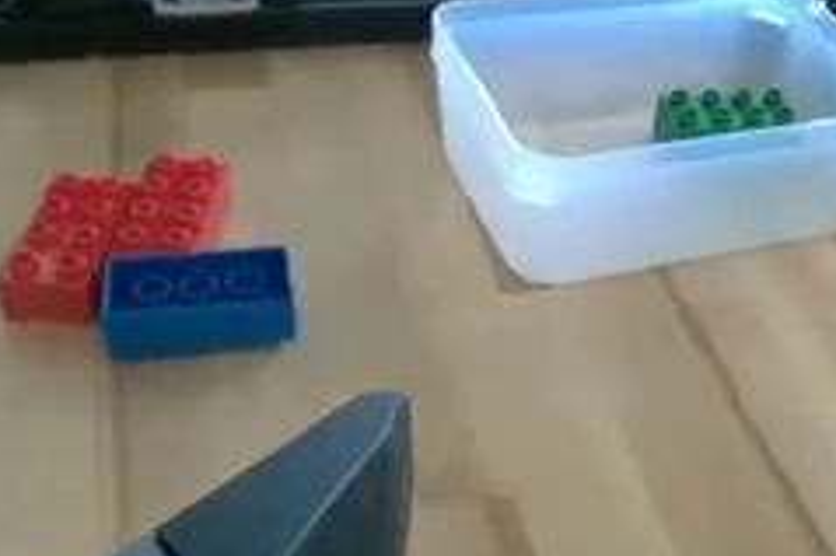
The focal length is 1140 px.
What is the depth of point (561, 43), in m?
0.510
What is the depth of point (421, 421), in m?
0.388
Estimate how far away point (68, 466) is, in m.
0.355
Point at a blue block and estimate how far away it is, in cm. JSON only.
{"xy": [194, 302], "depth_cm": 39.2}
